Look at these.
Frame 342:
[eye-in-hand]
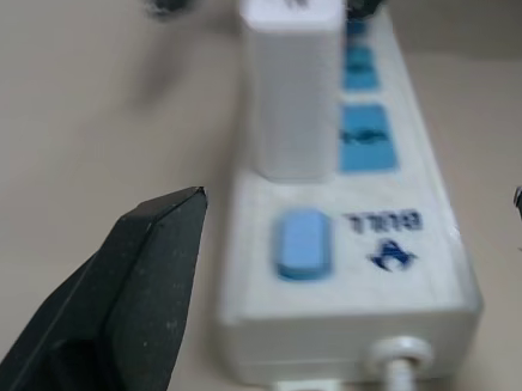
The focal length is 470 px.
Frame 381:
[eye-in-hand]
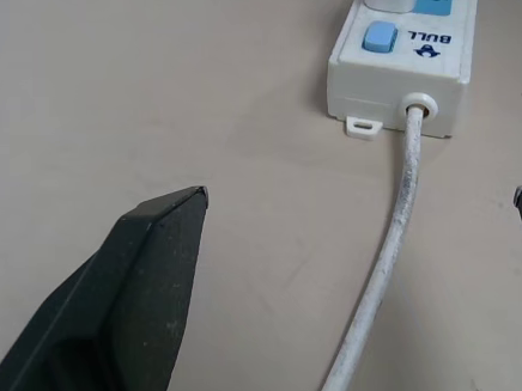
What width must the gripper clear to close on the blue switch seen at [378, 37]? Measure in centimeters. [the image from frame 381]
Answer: 1.2 cm
